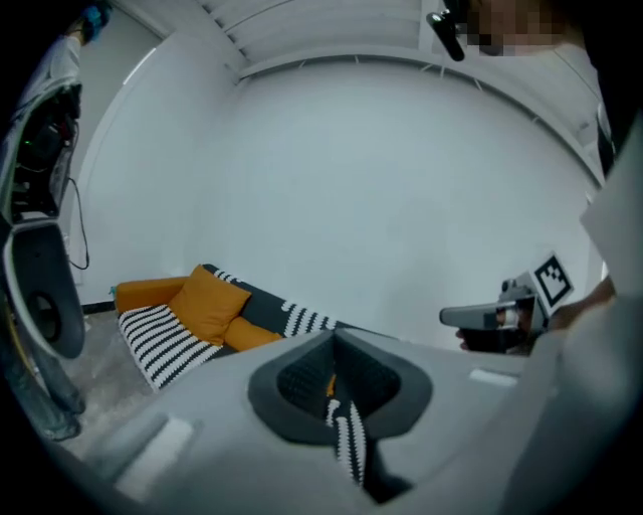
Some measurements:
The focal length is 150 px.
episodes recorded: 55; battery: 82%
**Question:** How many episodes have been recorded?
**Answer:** 55 episodes

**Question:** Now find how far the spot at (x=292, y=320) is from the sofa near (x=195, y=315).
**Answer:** ~548 millimetres

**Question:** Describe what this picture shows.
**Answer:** A wide-angle view of a white-walled room shows an orange sofa with a black and white striped cover, a gripper in the foreground, a person at the upper right and part of a machine on the left.

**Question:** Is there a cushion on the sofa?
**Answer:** Yes, there is a cushion on the sofa.

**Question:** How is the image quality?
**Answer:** The image is somewhat soft, with fisheye distortion and dark corners.

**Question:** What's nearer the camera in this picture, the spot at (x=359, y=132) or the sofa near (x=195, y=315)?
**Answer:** the sofa near (x=195, y=315)

